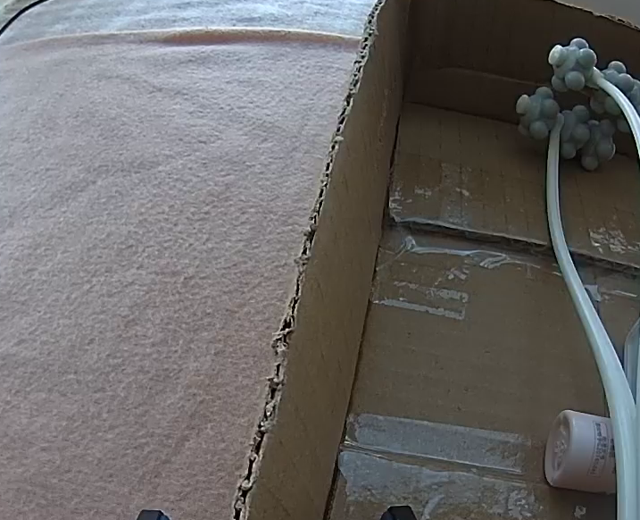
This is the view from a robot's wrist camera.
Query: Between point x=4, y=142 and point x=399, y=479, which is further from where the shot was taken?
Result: point x=4, y=142
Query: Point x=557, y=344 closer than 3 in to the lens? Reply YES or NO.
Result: NO
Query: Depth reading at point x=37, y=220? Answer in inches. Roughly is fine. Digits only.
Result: 8
